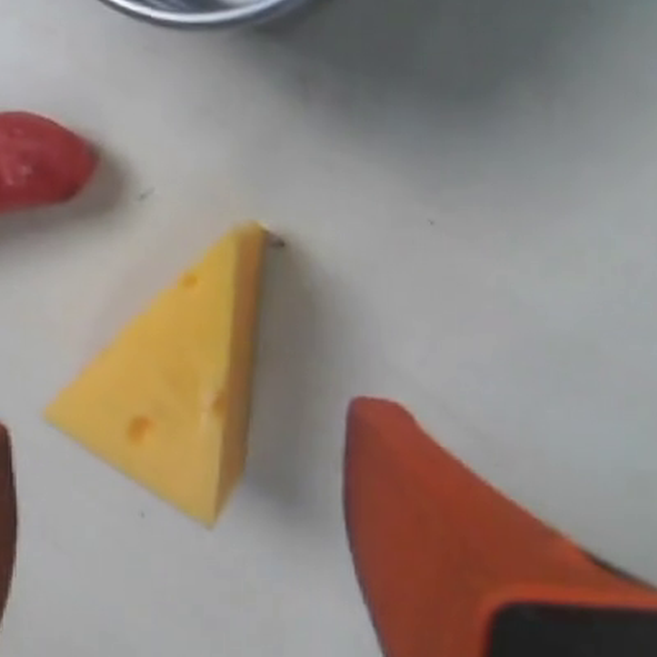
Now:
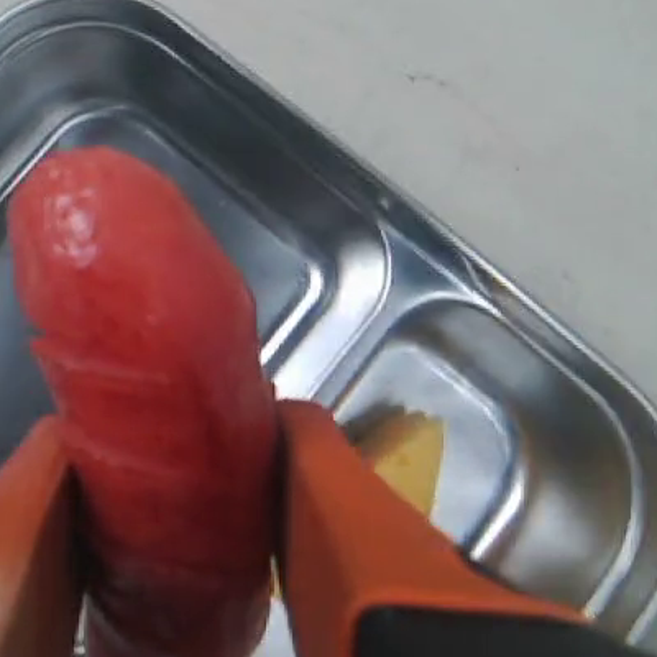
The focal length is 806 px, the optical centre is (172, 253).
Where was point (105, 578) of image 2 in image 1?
on the gripper
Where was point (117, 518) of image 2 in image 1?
on the gripper
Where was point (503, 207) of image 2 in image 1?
out of view
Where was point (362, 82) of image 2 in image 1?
out of view
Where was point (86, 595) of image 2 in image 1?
on the gripper
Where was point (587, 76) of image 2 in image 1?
out of view
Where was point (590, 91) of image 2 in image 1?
out of view
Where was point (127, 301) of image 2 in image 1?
moved
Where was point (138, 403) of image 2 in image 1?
moved
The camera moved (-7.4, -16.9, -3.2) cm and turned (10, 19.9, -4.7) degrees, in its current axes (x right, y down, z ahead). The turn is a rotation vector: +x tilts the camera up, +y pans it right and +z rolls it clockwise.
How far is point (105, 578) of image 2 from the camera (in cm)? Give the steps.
Match in image 1: it moves with the camera, so can't triangulate
Estimated depth ≈ 7.5 cm
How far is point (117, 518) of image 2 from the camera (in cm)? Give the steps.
Match in image 1: it moves with the camera, so can't triangulate
Estimated depth ≈ 8.7 cm
